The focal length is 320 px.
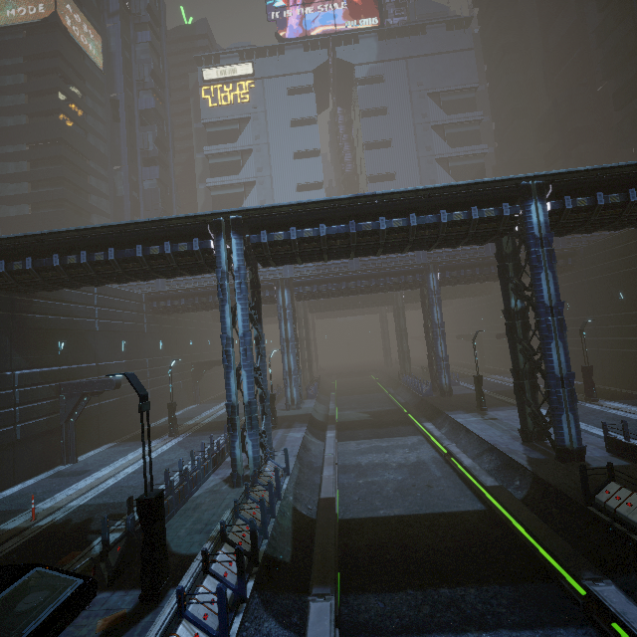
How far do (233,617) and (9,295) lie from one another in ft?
65.5

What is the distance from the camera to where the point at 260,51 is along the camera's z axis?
192ft

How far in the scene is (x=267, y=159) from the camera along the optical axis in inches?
2237

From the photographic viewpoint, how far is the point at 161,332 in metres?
32.0

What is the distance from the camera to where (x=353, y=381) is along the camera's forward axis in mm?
51938

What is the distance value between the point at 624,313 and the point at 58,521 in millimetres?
36378

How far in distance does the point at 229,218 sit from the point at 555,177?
48.1 feet

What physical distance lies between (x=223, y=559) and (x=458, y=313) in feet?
182

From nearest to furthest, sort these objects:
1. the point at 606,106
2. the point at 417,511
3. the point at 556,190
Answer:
the point at 417,511, the point at 556,190, the point at 606,106

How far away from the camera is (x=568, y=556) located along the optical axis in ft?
27.9

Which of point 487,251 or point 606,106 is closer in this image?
point 487,251

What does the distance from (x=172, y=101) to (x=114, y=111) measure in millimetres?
29591

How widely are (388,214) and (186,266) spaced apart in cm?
979

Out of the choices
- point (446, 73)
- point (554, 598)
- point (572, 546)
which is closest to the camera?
point (554, 598)

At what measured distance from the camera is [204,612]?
6719 millimetres

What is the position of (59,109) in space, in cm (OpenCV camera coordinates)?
(-3368, -2709, 4138)

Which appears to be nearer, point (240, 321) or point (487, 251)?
point (240, 321)

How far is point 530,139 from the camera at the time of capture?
178ft

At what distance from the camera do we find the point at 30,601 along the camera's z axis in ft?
18.3

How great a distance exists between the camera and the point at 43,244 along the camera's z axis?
14.8m

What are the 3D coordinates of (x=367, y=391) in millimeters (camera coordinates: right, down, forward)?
(6391, 9489, 41312)

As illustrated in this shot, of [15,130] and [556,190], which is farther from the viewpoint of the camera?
[15,130]

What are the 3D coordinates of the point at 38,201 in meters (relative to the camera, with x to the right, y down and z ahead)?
(-35.57, -14.85, 40.44)
